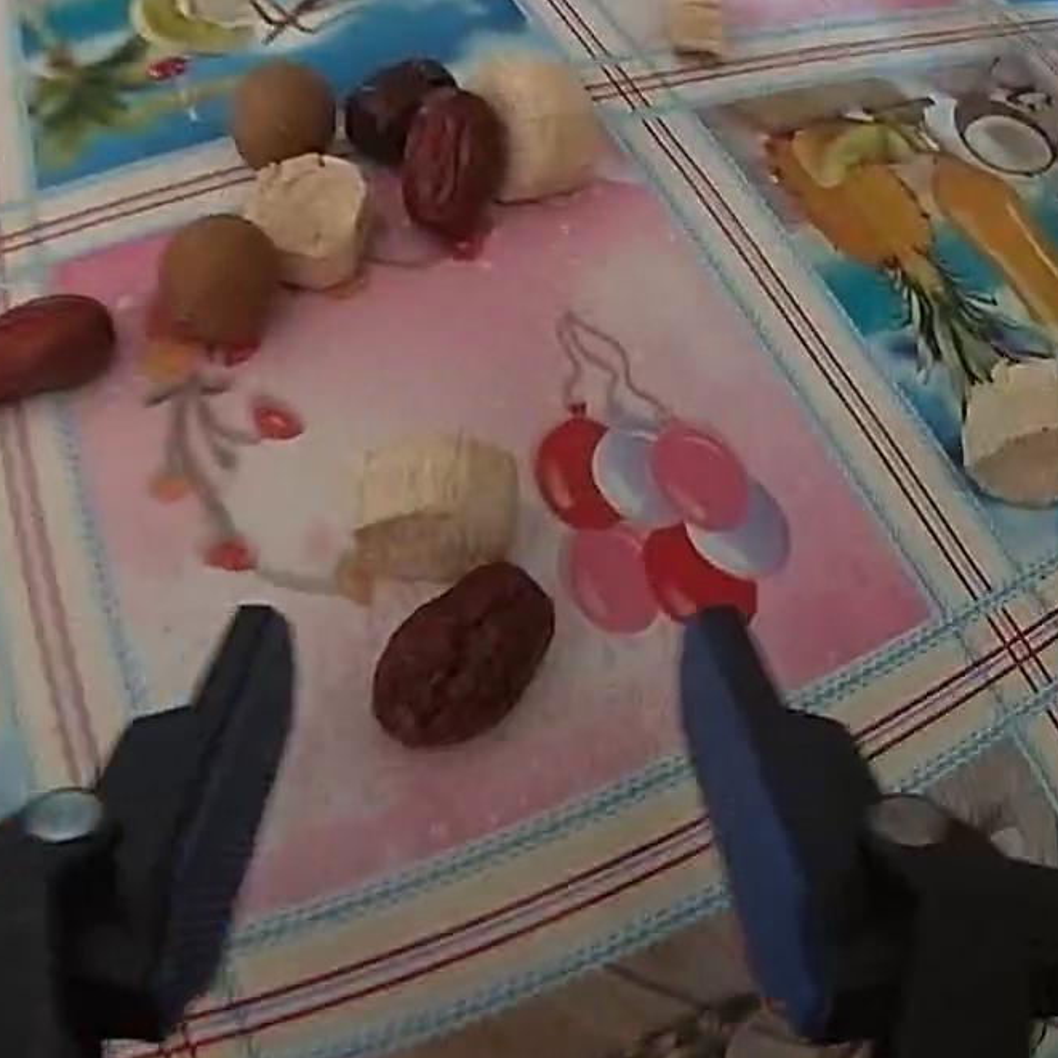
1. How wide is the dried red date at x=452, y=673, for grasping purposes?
About 1.9cm across.
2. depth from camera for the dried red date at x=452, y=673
13.1cm, roughly.
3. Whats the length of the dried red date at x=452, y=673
Around 3.0cm long.
